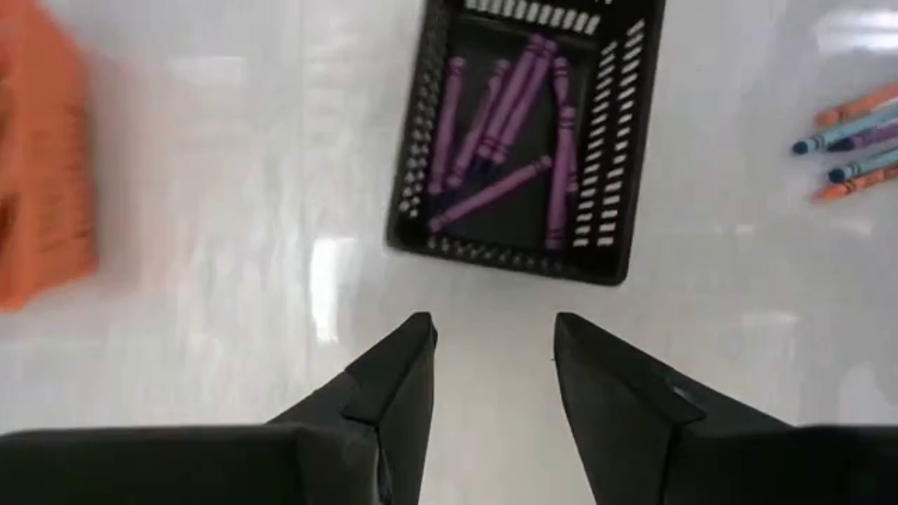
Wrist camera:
(1) gripper pushed 430 mm where it points... still short of the black basket located at x=606, y=30? Return JSON.
Solution: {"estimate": false}
(2) tcp to the purple crayon located at x=494, y=191 along the approach axis, how far
In millimeters, please. Return JSON.
Solution: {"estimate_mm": 149}
(3) TCP to the teal crayon located at x=856, y=126, side/vertical/depth components? In millimeters, please. Return JSON. Use signs: + is right and up and forward.
Solution: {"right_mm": 236, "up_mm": 35, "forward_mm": 190}
(4) From the wrist camera's point of view, how high or low is the purple crayon located at x=494, y=191 relative to the gripper's aim? In millimeters, please. Return JSON. Use signs: + is up.
Solution: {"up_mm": 3}
